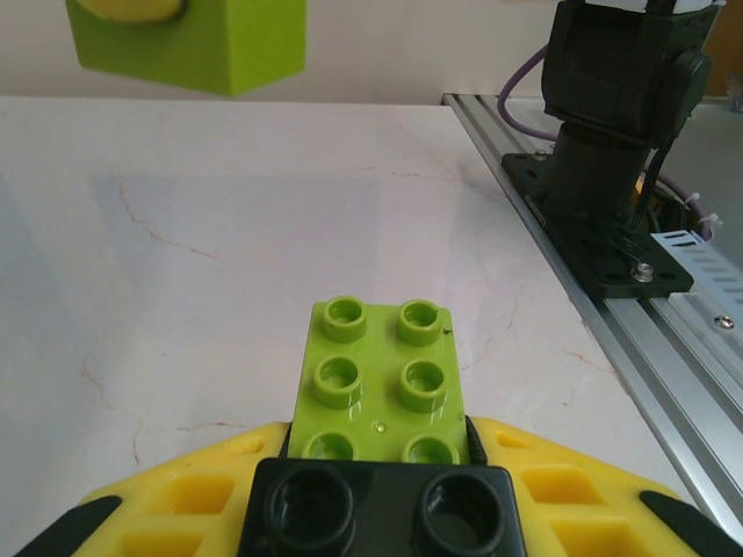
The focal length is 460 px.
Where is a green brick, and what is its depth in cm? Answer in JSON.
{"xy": [380, 391], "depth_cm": 8.7}
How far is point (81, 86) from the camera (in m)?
0.554
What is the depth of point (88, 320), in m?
0.245
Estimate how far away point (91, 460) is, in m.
0.184
